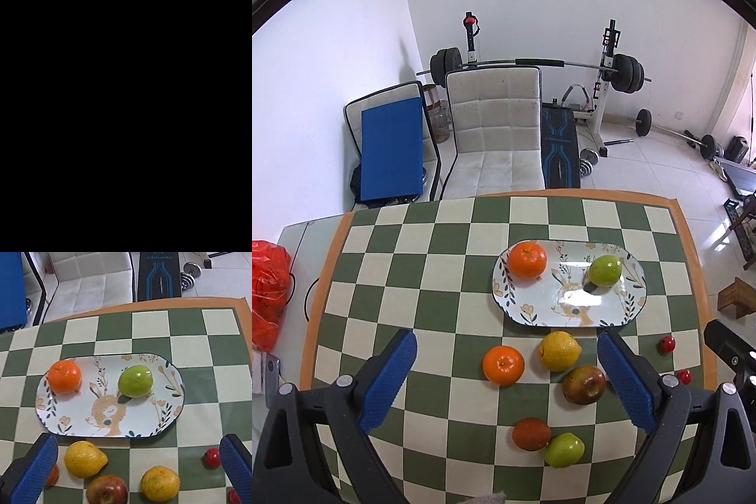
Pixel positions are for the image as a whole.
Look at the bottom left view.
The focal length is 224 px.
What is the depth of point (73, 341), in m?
0.49
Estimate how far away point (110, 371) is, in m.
0.43
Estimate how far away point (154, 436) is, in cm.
37.5
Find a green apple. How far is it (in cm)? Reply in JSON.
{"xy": [135, 381], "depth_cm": 36.8}
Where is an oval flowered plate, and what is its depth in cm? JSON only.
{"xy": [66, 414], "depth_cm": 40.3}
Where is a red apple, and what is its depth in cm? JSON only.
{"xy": [107, 493], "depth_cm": 29.1}
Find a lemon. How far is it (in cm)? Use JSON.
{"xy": [85, 458], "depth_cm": 31.9}
